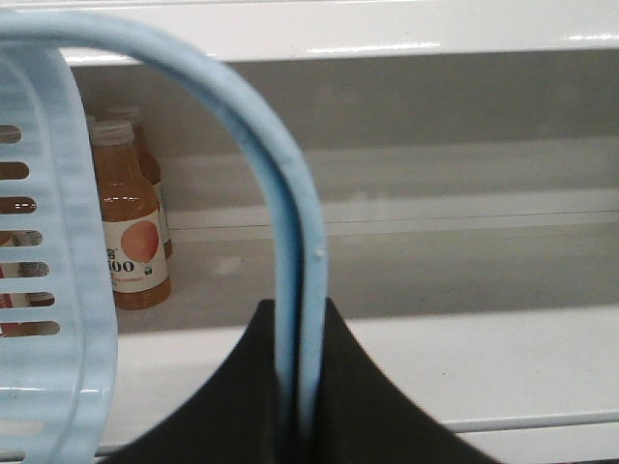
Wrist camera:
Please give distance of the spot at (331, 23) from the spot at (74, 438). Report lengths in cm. 23.4 cm
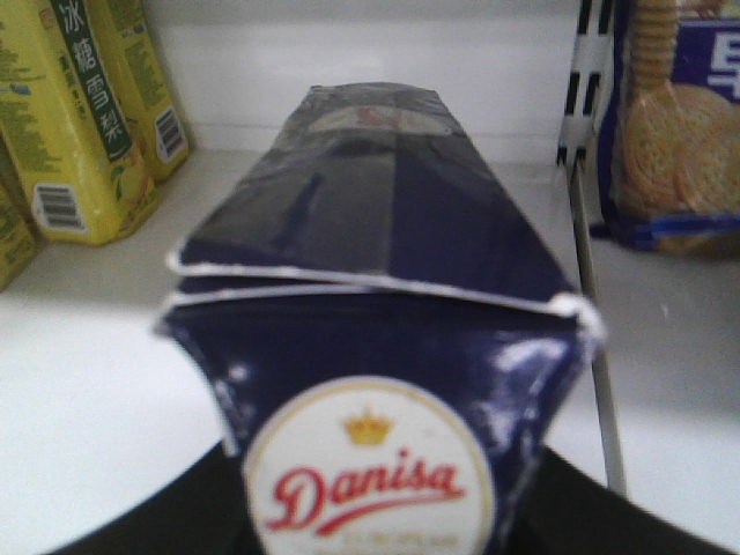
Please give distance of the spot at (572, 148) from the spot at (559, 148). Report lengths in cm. 0.9 cm
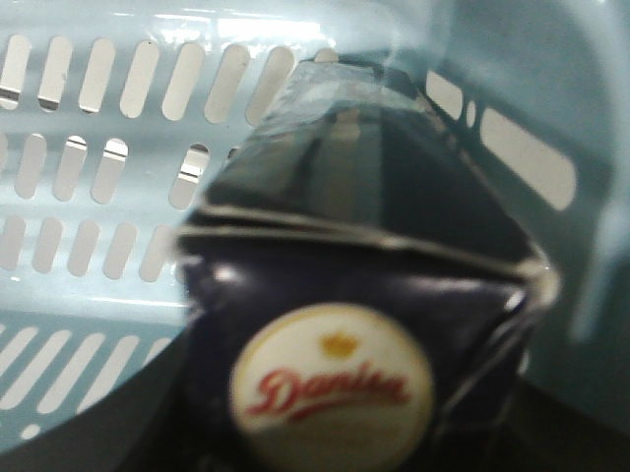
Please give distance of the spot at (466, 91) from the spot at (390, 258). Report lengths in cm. 11.7 cm
